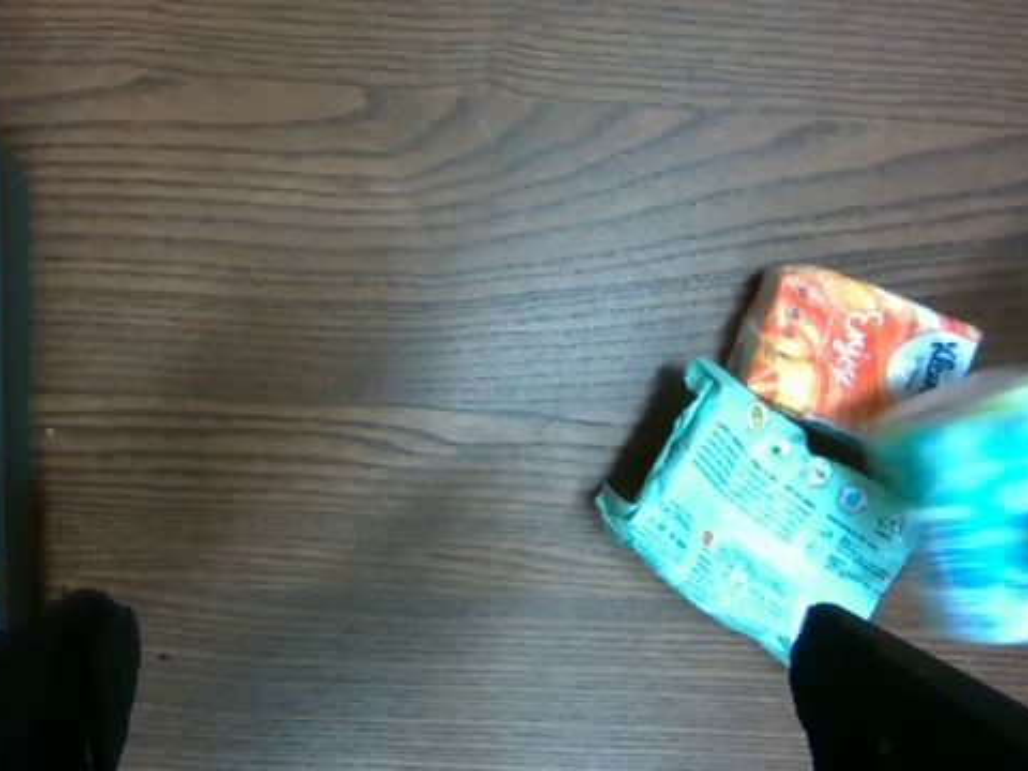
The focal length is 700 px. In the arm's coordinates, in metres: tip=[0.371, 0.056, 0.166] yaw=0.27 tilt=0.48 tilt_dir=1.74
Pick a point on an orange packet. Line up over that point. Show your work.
Orange packet: at (844, 350)
Spot straight below the gripper: (434, 483)
Offset right in the image ≈ 0.147 m
Offset up in the image ≈ 0.052 m
Image right, in the arm's axes = (cos(yaw), sin(yaw)) = (cos(0.27), sin(0.27)) = (0.964, 0.267)
Image up, in the arm's axes = (-sin(yaw), cos(yaw)) = (-0.267, 0.964)
Move = offset right * image right + offset up * image up = 0.147 * (0.964, 0.267) + 0.052 * (-0.267, 0.964) = (0.128, 0.089) m
Goal = tip + move = (0.371, 0.056) + (0.128, 0.089) = (0.499, 0.145) m
Distance to move = sqrt(0.128^2 + 0.089^2) = 0.156 m
Lined up already (within 0.02 m)? 0.156 >= 0.02, so no
